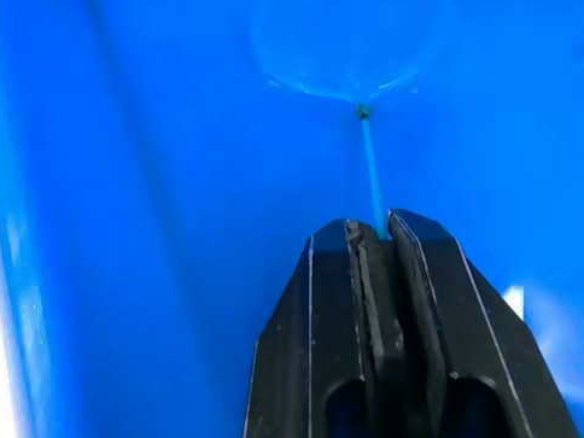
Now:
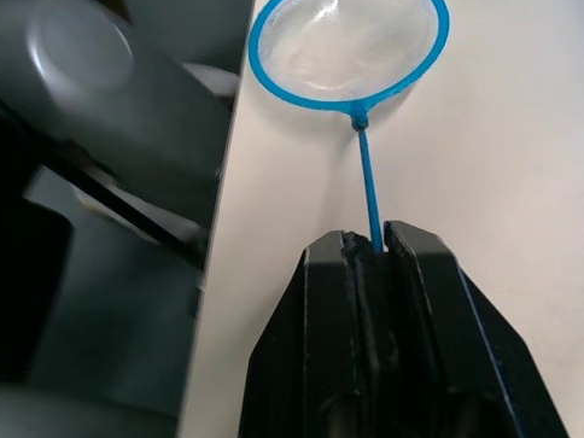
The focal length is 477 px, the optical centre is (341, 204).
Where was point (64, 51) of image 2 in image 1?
out of view
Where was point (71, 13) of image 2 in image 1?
out of view
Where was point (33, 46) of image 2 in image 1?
out of view
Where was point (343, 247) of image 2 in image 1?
on the gripper
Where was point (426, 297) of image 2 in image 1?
on the gripper
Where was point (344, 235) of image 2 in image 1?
on the gripper
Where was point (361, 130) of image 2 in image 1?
moved
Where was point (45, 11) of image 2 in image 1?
out of view
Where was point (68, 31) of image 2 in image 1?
out of view
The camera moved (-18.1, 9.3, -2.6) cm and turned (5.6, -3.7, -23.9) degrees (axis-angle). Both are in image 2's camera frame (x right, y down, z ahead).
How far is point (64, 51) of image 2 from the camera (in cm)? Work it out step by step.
Match in image 1: out of view, so can't triangulate
Depth ≈ 27.6 cm
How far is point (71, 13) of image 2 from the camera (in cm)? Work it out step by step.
Match in image 1: out of view, so can't triangulate
Depth ≈ 28.4 cm
